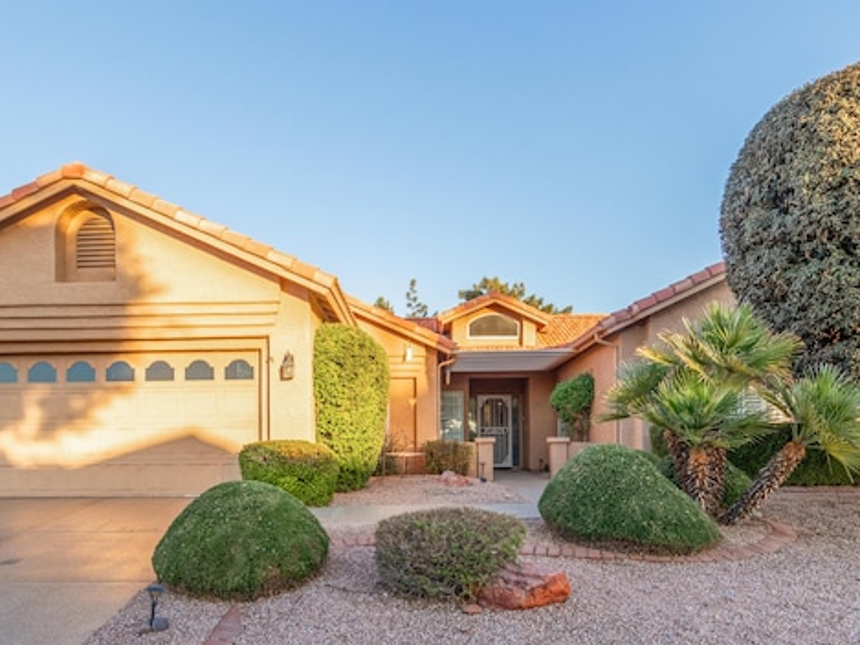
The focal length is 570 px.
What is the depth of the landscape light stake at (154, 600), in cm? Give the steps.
Edge pixels: (156, 582), (156, 632)
Real size ≈ 37.9 cm
Size in the image = 632 − 582 = 50 px
Distance from the camera = focal length × real size ÷ size in the image = 570 × 37.9 ÷ 50 = 432.1 cm
